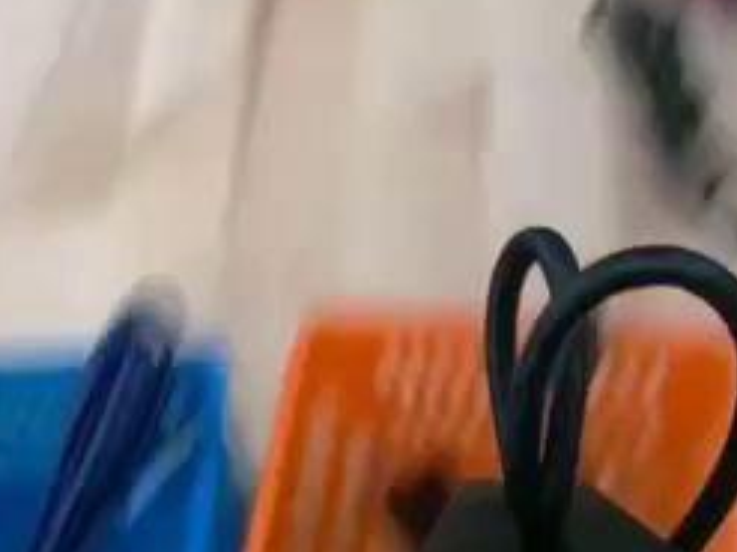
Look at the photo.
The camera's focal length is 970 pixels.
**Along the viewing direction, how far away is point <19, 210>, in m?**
0.377 meters.

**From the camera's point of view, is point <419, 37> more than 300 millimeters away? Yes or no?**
Yes.

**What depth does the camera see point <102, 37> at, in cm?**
41.5 centimeters.

